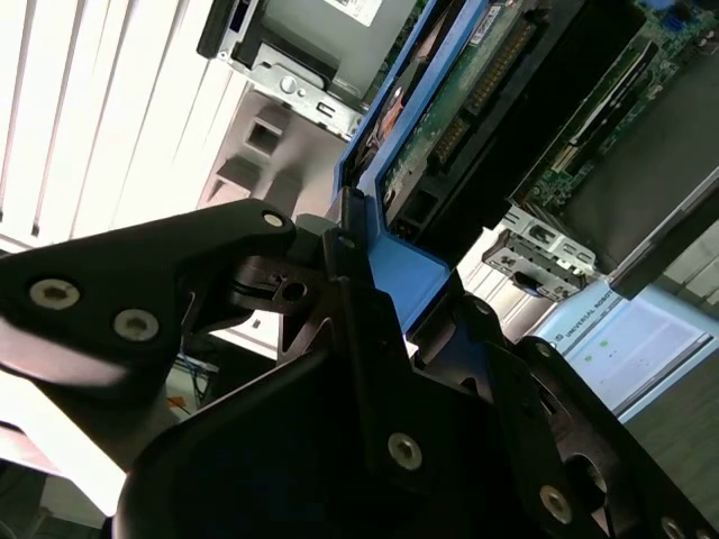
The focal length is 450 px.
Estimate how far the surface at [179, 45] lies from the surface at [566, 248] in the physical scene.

0.387 m

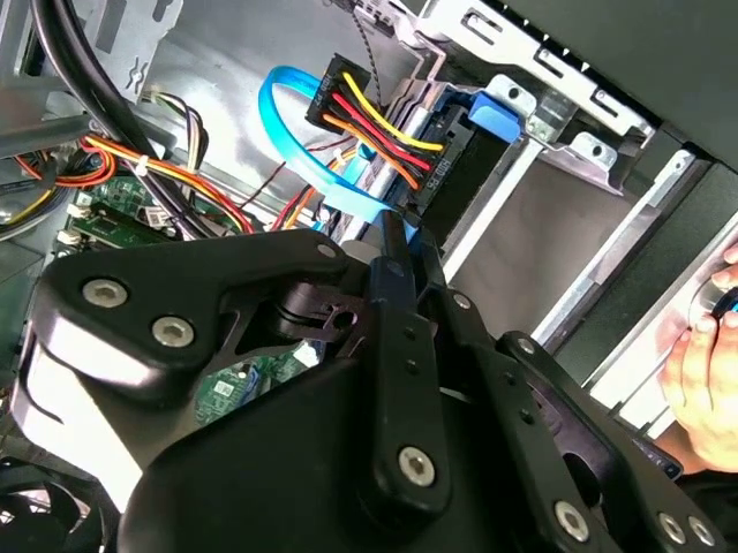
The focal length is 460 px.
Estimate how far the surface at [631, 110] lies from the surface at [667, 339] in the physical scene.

0.312 m

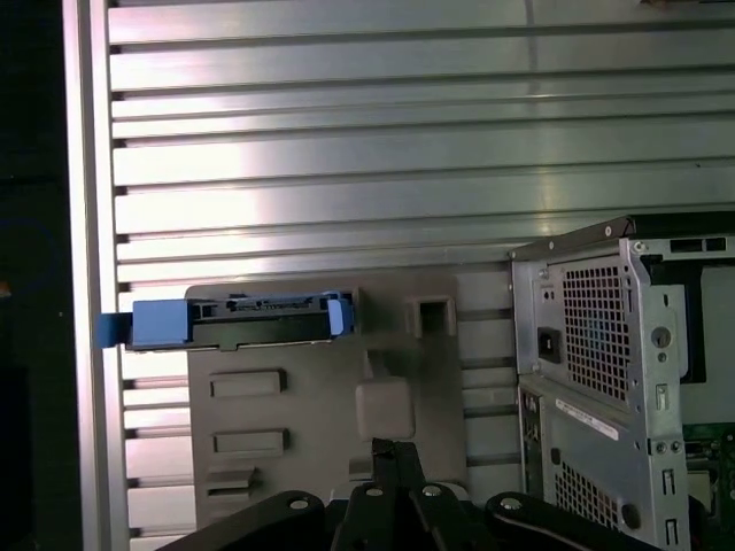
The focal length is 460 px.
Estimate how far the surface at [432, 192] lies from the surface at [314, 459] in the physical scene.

0.238 m

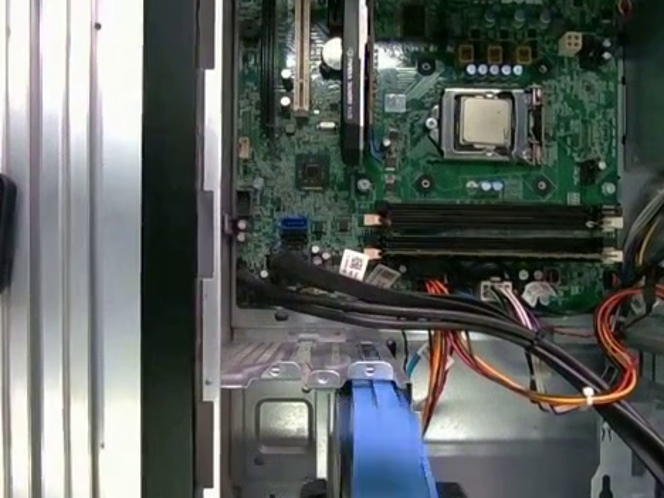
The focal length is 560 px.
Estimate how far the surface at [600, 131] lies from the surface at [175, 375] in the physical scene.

0.302 m

